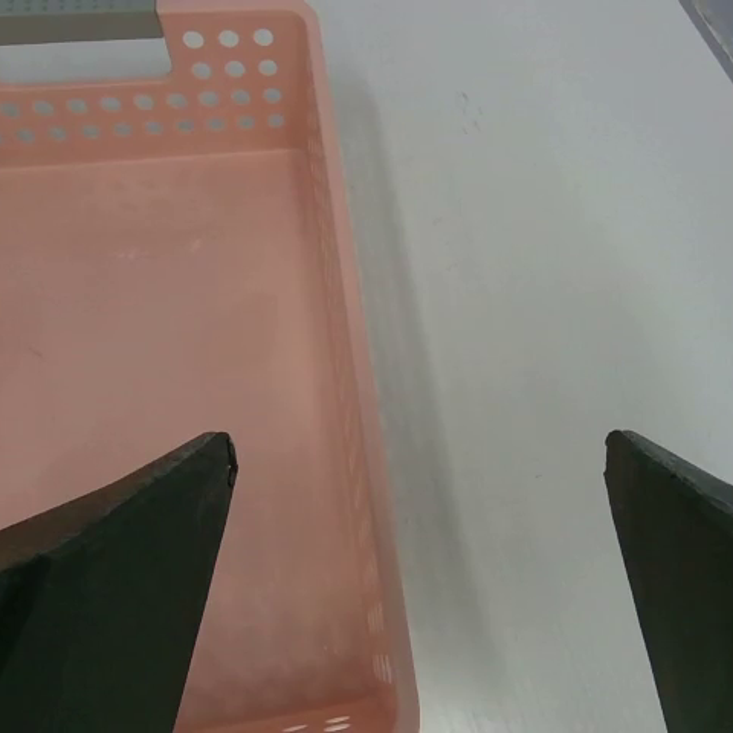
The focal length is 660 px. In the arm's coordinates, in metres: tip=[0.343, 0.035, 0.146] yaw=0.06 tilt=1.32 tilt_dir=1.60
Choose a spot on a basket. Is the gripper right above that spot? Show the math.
Basket: at (67, 275)
Where the gripper would land: (401, 502)
Error right in the picture ~ -0.152 m
Error up in the picture ~ 0.121 m
Picture right, in the arm's axes = (cos(yaw), sin(yaw)) = (cos(0.06), sin(0.06)) = (0.998, 0.060)
Picture up, in the arm's axes = (-sin(yaw), cos(yaw)) = (-0.060, 0.998)
Move = error right * picture right + error up * picture up = -0.152 * (0.998, 0.060) + 0.121 * (-0.060, 0.998) = (-0.159, 0.112) m
New position = tip + move = (0.343, 0.035) + (-0.159, 0.112) = (0.184, 0.147) m
Length of the move = sqrt((-0.159)**2 + 0.112**2) = 0.194 m
Lined up (within 0.02 m)? 0.194 >= 0.02, so no
